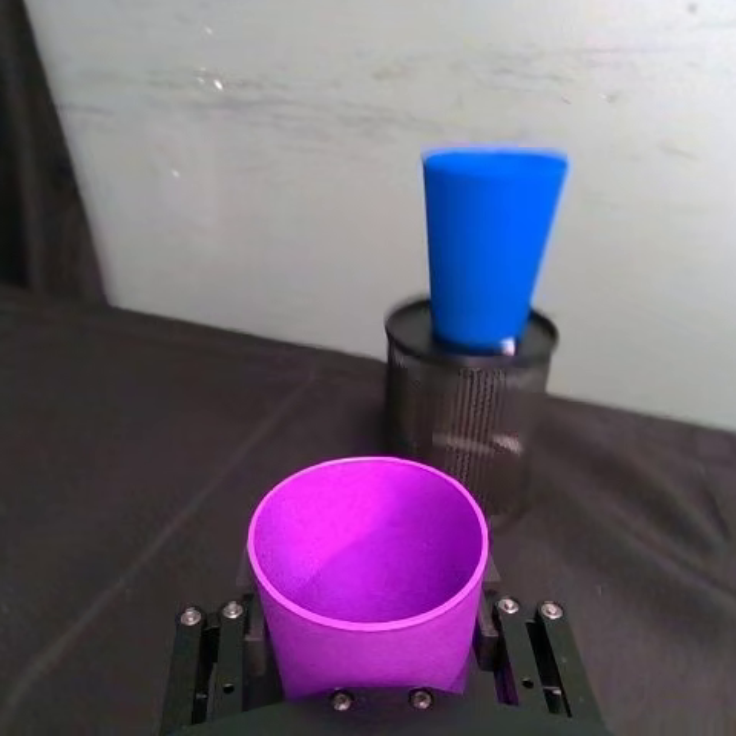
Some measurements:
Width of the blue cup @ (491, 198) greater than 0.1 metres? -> No.
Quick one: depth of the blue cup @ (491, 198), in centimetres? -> 24.3 centimetres.
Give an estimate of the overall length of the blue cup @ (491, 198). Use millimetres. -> 99 millimetres.
